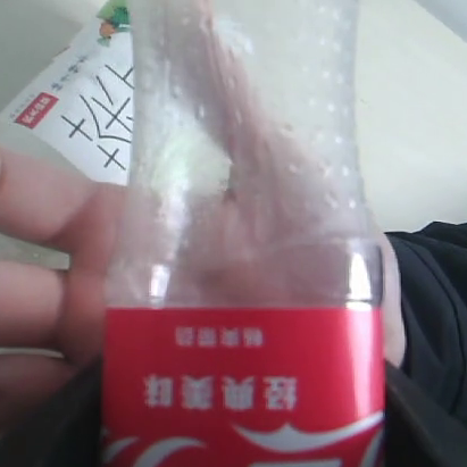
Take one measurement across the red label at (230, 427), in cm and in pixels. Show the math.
Physical span ≈ 4.4 cm
Endpoints: (103, 427), (382, 427)
Span in pixels = 382 − 103 = 279 px
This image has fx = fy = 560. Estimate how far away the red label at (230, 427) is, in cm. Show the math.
Depth = focal length × physical span / span in pixels = 560 × 4.4 / 279 = 8.8 cm
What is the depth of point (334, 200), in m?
0.096
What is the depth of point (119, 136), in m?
0.200
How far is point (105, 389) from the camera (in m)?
0.093
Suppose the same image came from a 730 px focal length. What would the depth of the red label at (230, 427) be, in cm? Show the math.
Depth = focal length × physical span / span in pixels = 730 × 4.4 / 279 = 11.5 cm
